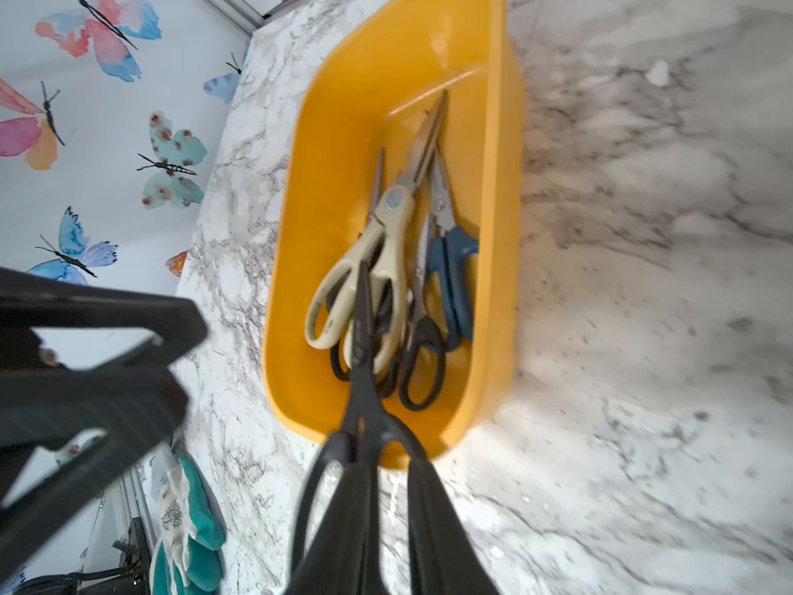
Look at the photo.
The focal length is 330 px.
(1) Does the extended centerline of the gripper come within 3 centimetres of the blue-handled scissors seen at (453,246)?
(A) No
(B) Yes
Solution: A
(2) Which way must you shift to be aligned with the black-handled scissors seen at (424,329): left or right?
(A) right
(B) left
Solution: A
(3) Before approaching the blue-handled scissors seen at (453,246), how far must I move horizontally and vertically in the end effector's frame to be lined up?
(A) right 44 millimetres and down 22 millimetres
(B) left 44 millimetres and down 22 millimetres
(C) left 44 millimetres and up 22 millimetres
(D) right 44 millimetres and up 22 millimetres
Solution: D
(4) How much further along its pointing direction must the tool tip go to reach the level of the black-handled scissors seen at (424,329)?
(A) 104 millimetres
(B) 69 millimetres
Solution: A
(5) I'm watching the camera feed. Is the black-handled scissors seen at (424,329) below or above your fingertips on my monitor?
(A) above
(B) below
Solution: A
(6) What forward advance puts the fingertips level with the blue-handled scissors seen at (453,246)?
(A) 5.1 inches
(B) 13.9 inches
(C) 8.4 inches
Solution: A
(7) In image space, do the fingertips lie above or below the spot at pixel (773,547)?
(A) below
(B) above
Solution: B
